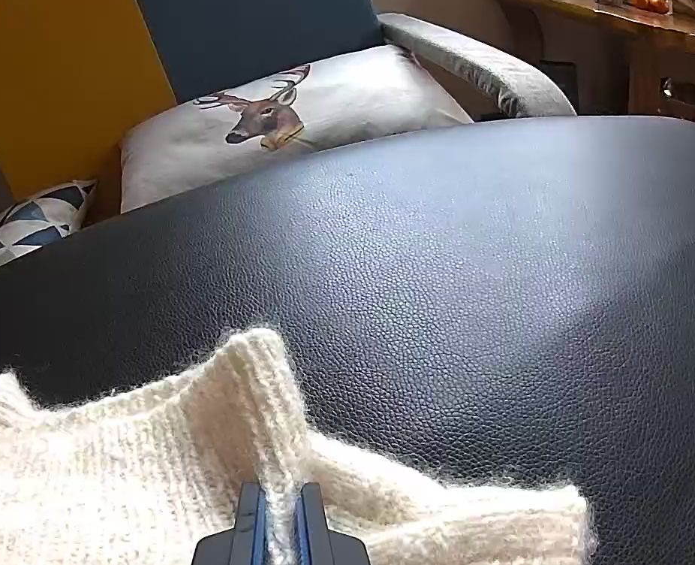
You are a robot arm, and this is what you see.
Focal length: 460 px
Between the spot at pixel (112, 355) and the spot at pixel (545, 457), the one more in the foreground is the spot at pixel (545, 457).
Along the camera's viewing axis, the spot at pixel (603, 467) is 4.7 inches out.
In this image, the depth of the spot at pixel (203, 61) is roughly 28.3 inches.
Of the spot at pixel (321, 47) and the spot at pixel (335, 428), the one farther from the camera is the spot at pixel (321, 47).
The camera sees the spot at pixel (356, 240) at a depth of 8.7 inches.
